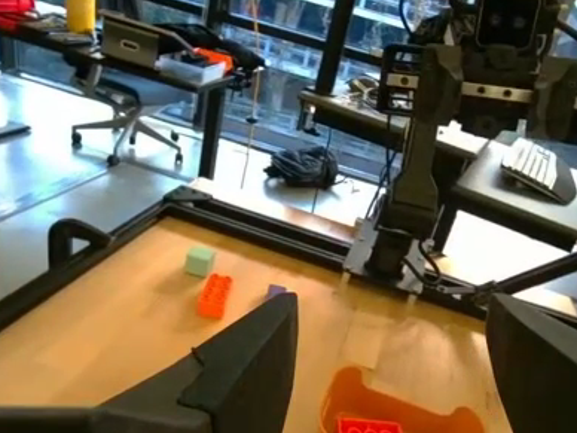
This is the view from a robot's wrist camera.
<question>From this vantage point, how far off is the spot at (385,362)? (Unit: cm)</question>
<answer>59.4 cm</answer>
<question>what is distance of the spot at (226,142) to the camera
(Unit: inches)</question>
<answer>140.1 in</answer>
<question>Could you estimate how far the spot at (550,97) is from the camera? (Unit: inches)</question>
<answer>14.5 in</answer>
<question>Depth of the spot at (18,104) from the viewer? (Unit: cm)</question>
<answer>385.5 cm</answer>
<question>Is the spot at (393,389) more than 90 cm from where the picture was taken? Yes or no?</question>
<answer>no</answer>
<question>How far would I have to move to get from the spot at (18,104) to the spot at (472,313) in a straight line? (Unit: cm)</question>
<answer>399.4 cm</answer>
